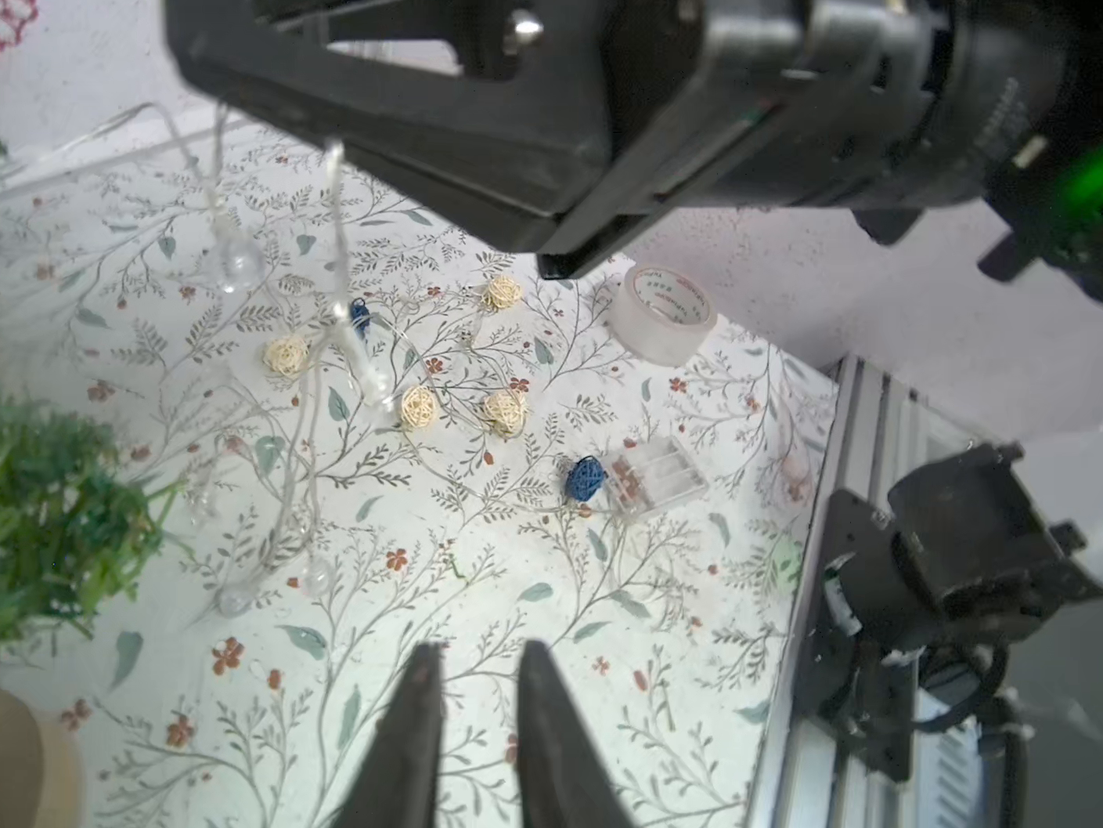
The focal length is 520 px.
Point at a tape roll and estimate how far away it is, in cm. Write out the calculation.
Pixel: (672, 327)
Opposite edges: (620, 286), (701, 345)
Apparent size = √((701 − 620)² + (345 − 286)²) = 100 px
Physical size ≈ 9.2 cm
Depth = focal length × physical size / apparent size = 520 × 9.2 / 100 = 47.8 cm
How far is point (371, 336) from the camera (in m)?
0.45
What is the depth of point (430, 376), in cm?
43.5
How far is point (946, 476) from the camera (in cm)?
29.7
